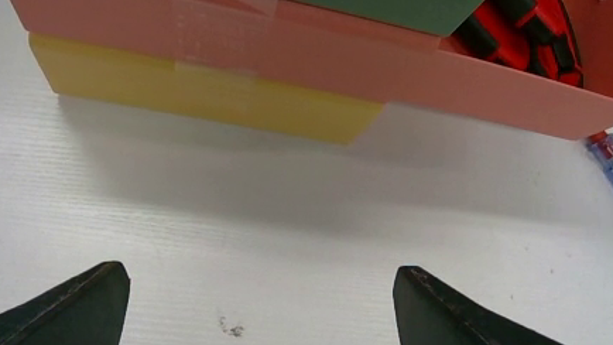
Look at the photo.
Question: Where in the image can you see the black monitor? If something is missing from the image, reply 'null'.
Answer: null

Question: Looking down the gripper's axis, how far ahead of the tips is the yellow drawer at pixel (189, 92)? If something is missing from the image, reply 'null'.
Answer: 180 millimetres

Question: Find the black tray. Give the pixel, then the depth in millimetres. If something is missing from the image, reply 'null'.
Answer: null

